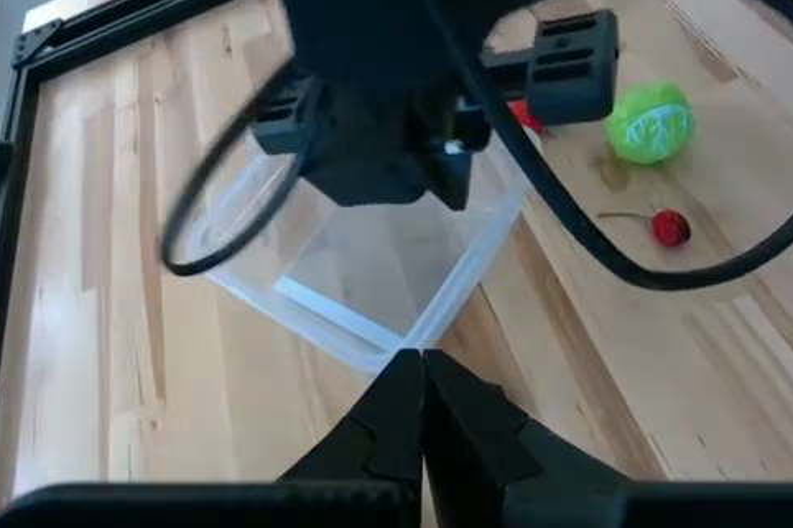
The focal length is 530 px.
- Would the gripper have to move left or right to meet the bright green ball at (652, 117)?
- Right for the bright green ball at (652, 117).
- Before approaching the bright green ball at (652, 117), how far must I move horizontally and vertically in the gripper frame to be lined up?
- It's 15.2 centimeters right and 4.1 centimeters up.
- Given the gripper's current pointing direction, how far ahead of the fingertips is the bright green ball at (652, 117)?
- Around 23.6 centimeters to go.
